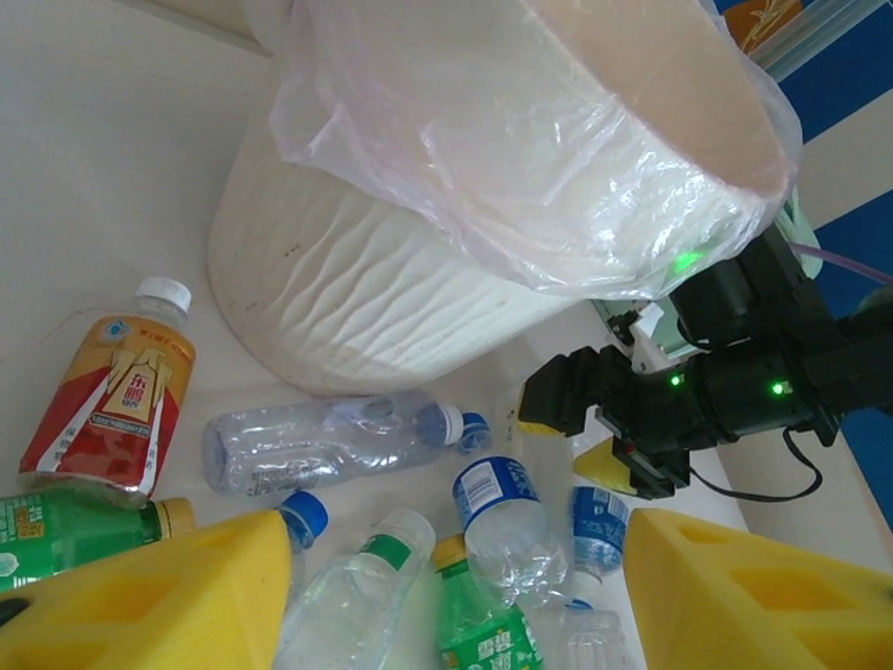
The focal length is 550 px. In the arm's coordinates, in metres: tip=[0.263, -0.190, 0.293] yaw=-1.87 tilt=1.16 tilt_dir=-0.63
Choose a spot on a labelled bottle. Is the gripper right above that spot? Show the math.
Labelled bottle: pixel (103, 433)
Where the gripper would land: (133, 649)
Gap right in the image ~ -0.049 m
Gap up in the image ~ 0.084 m
Image right, in the arm's axes = (cos(yaw), sin(yaw)) = (cos(-1.87), sin(-1.87)) = (-0.295, -0.956)
Image up, in the arm's axes = (-sin(yaw), cos(yaw)) = (0.956, -0.295)
Move = gap right * image right + gap up * image up = -0.049 * (-0.295, -0.956) + 0.084 * (0.956, -0.295) = (0.095, 0.022) m
Goal = tip + move = (0.263, -0.190) + (0.095, 0.022) = (0.358, -0.168) m
Distance to move = sqrt(0.095**2 + 0.022**2) = 0.098 m
Lined up (within 0.02 m)? 0.098 >= 0.02, so no
